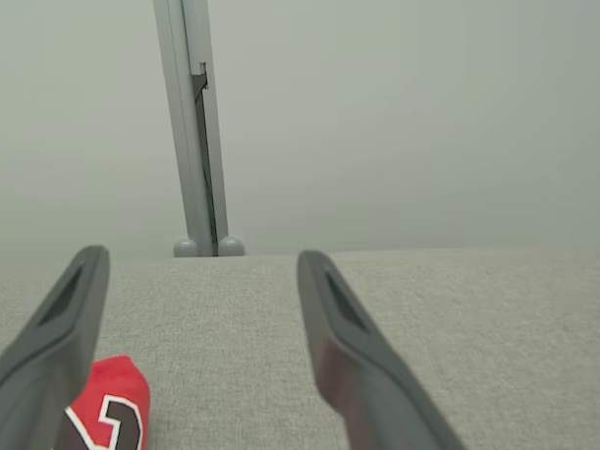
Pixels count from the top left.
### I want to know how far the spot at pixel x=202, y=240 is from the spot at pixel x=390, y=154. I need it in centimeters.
30.5 cm

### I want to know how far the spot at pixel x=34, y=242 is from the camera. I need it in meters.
0.738 m

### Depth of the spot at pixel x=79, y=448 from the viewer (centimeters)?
18.1 cm

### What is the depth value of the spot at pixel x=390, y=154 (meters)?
0.696 m

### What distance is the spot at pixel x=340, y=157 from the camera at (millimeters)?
695 mm

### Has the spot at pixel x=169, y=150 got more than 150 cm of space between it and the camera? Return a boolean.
false

